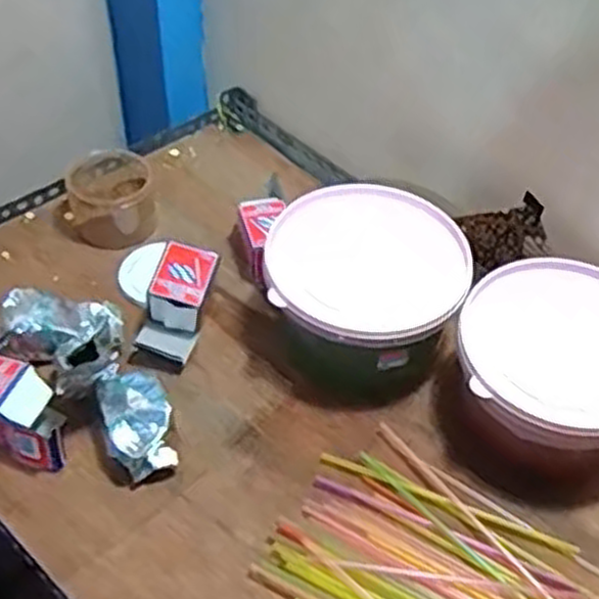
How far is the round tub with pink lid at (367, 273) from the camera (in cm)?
78.7
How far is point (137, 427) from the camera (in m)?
0.67
